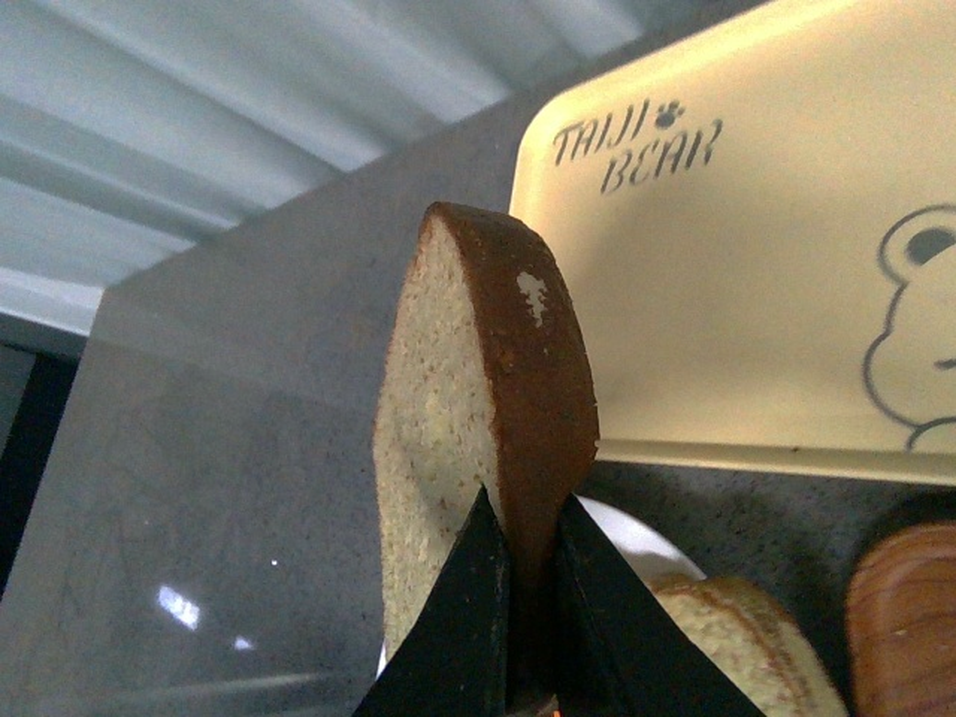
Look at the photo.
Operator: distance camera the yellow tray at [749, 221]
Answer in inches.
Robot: 10.3 inches
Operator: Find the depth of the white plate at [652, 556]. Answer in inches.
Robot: 8.9 inches
